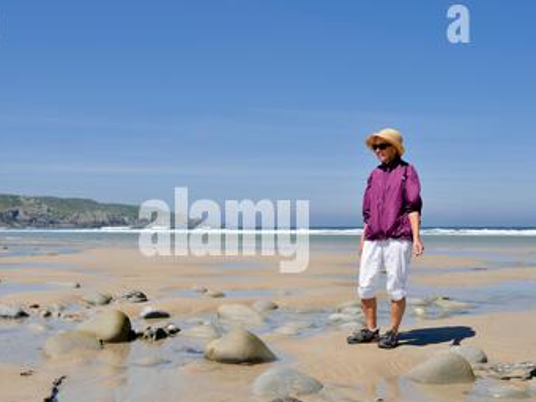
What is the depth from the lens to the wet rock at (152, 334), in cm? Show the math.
Edge pixels: (138, 333), (170, 334)
True size across the view ≈ 37.8 cm
Size in pixels = √((170 - 138)² + (334 - 333)²) = 32 px
Focal length ≈ 630 px
Depth = focal length × true size / size in pixels = 630 × 37.8 / 32 = 744.2 cm
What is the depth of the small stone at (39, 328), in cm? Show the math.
Edge pixels: (27, 326), (48, 328)
True size across the view ≈ 25.9 cm
Size in pixels = √((48 - 27)² + (328 - 326)²) = 21 px
Depth = focal length × true size / size in pixels = 630 × 25.9 / 21 = 777.0 cm
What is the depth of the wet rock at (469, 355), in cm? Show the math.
Edge pixels: (458, 345), (486, 363)
True size across the view ≈ 32.3 cm
Size in pixels = √((486 - 458)² + (363 - 345)²) = 33 px
Depth = focal length × true size / size in pixels = 630 × 32.3 / 33 = 616.6 cm
